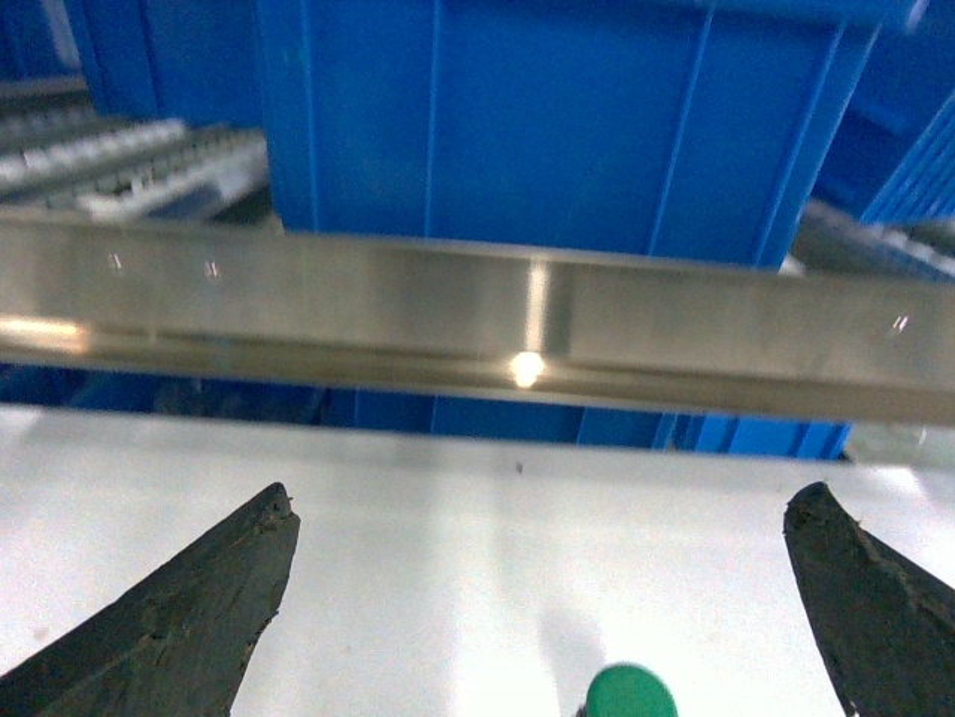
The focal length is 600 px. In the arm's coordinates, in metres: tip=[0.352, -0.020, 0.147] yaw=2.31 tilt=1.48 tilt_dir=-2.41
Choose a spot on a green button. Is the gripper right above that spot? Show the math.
Green button: at (624, 690)
Going straight down, the gripper lands: below the picture
Error right in the picture ~ 0.057 m
Error up in the picture ~ 0.052 m
Picture right, in the arm's axes = (cos(yaw), sin(yaw)) = (cos(2.31), sin(2.31)) = (-0.674, 0.739)
Picture up, in the arm's axes = (-sin(yaw), cos(yaw)) = (-0.739, -0.674)
Move = error right * picture right + error up * picture up = 0.057 * (-0.674, 0.739) + 0.052 * (-0.739, -0.674) = (-0.077, 0.007) m
Goal = tip + move = (0.352, -0.020) + (-0.077, 0.007) = (0.275, -0.013) m
Distance to move = sqrt((-0.077)**2 + 0.007**2) = 0.077 m
Lined up (within 0.02 m)? 0.077 >= 0.02, so no
